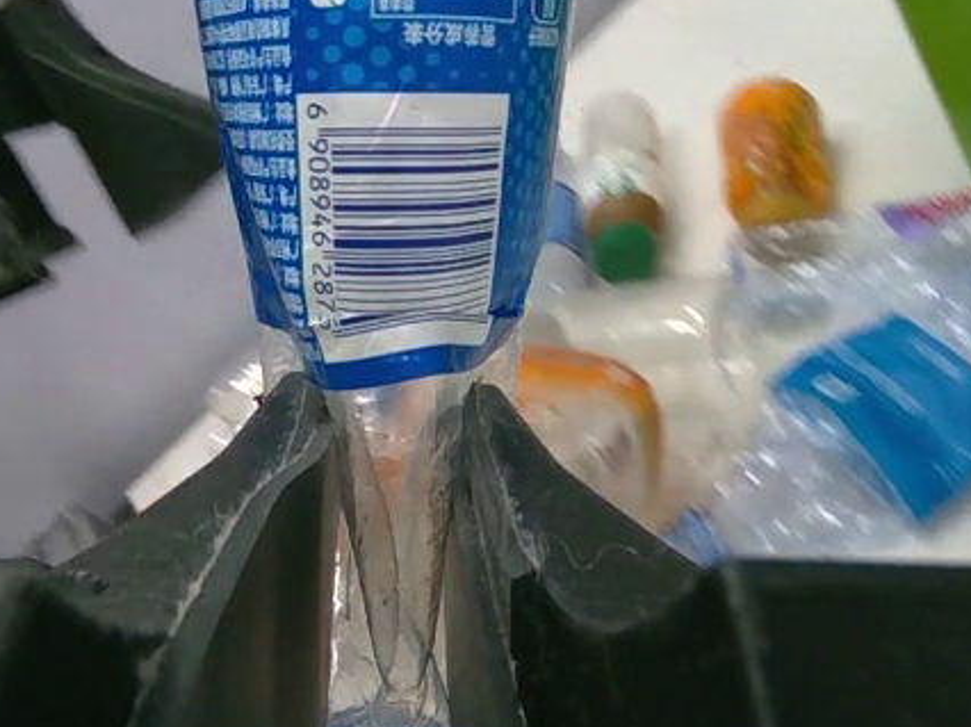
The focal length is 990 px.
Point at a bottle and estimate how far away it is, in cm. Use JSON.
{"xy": [616, 126], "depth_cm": 69.8}
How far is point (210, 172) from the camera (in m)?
0.324
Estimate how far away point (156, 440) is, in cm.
84.8
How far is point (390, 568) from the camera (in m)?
0.119
